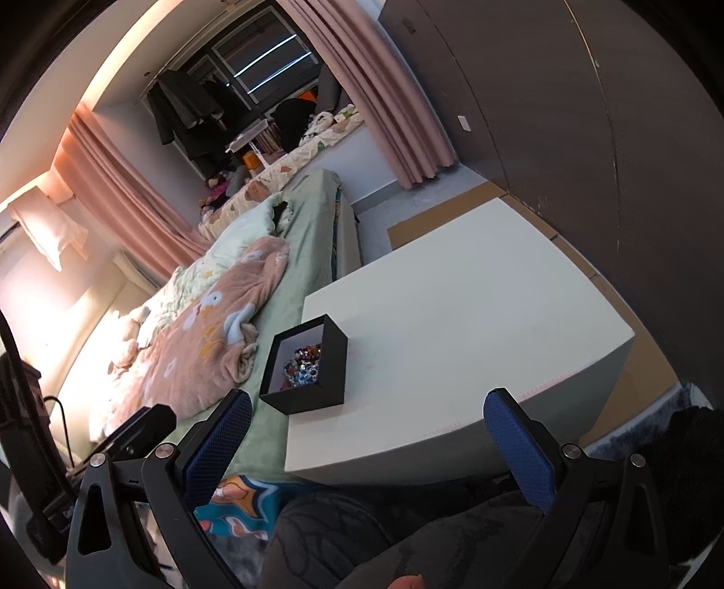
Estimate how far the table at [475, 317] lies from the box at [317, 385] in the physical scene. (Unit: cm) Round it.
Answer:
21
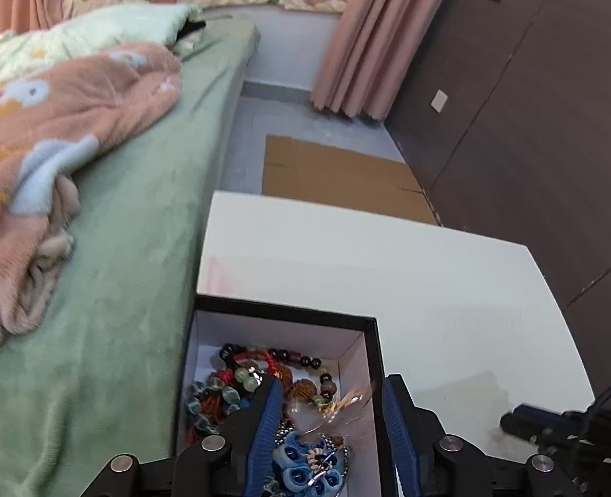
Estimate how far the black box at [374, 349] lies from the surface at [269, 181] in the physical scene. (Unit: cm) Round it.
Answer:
97
